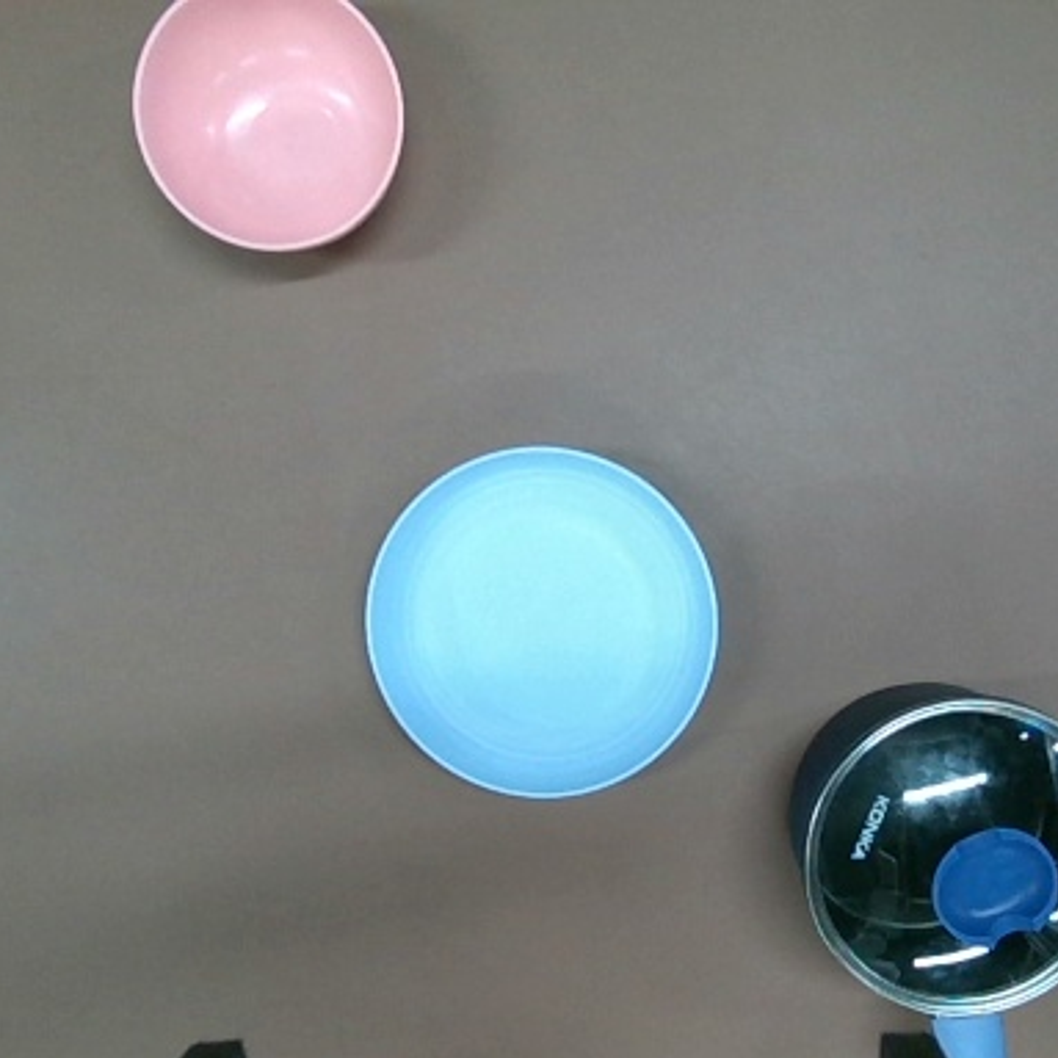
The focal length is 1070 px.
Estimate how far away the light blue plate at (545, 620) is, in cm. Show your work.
Real size ≈ 20.1 cm
Edge pixels: (366, 624), (719, 624)
Size in the image = 719 − 366 = 353 px
Distance = focal length × real size / size in the image = 1070 × 20.1 / 353 = 60.9 cm
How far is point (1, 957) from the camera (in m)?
0.651
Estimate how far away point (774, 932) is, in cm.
66.0
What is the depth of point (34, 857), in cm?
64.3
